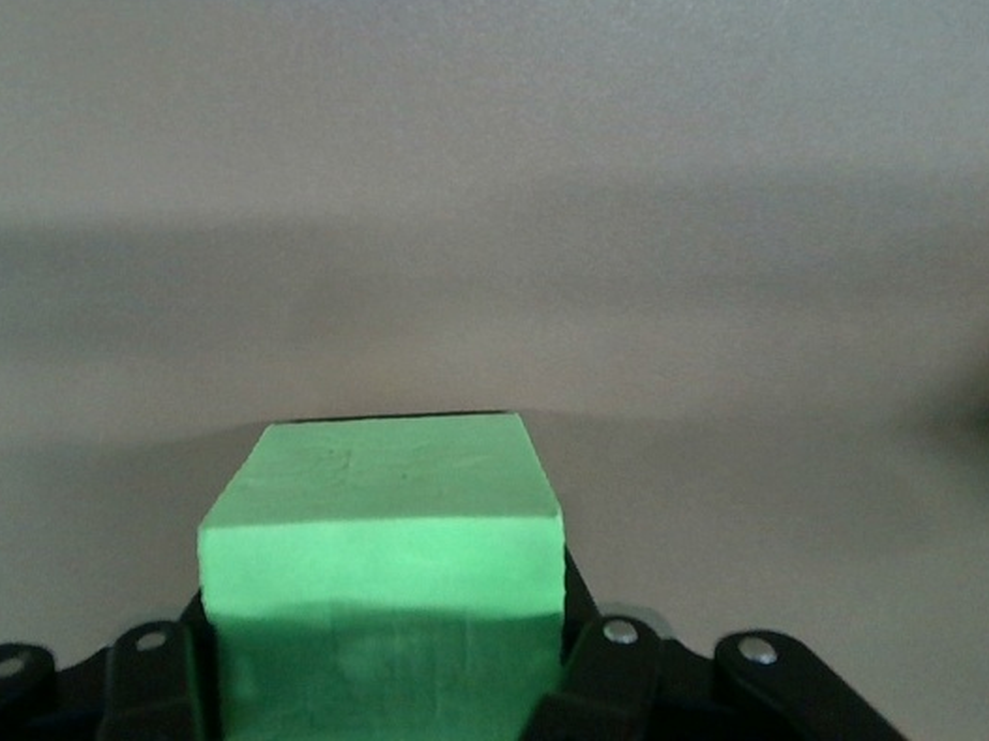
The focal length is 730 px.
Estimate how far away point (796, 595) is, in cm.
19.4
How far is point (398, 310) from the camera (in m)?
0.17
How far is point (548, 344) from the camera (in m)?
0.17
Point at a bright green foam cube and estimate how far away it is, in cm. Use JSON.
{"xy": [383, 554], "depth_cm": 11.2}
